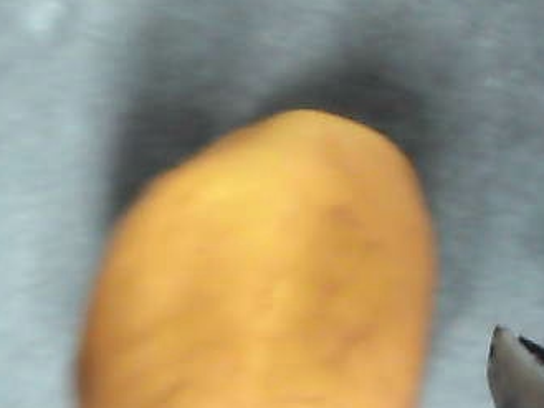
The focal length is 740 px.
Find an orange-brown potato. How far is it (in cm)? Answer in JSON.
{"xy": [258, 324], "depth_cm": 10.7}
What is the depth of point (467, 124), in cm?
15.8
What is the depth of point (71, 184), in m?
0.17
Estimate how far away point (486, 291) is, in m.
0.16
